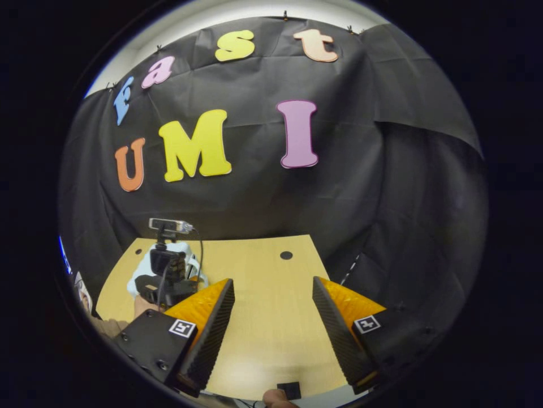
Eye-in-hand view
- Report the depth value at the spot at (293, 334). In cm, please.
- About 43.4 centimeters
- Report the depth value at the spot at (320, 204). In cm, please.
- About 90.2 centimeters
- Report the depth value at the spot at (125, 149). In cm, please.
- About 71.9 centimeters
- Report the depth value at the spot at (254, 178). In cm, please.
- About 81.8 centimeters
- Report the depth value at the spot at (324, 183). In cm, please.
- About 86.2 centimeters
- Report the depth value at the spot at (326, 142). In cm, please.
- About 78.2 centimeters
- Find the real distance, not the image one, between the spot at (254, 178) and the spot at (320, 204). In cm, please.
- About 35.4 centimeters
- What's the depth to the spot at (309, 165), in cm?
- About 81.0 centimeters
